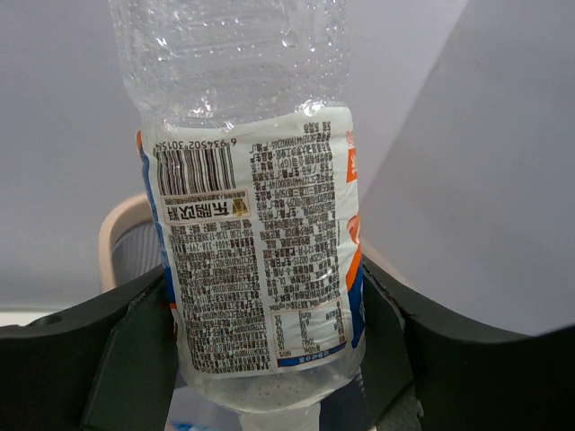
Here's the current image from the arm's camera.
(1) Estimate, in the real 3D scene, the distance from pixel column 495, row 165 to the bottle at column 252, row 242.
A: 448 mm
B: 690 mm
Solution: A
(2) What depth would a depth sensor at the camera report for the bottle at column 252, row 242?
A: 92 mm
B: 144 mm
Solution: A
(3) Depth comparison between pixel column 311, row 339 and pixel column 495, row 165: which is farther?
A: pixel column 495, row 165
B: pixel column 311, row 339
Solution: A
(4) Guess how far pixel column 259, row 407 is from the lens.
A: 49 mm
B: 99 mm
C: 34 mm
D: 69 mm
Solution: B
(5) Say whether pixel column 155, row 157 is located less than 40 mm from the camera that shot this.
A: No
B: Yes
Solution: A
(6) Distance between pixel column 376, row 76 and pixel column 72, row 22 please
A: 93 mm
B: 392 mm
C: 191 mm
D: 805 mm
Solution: B
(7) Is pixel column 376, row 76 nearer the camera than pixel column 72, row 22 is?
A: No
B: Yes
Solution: A
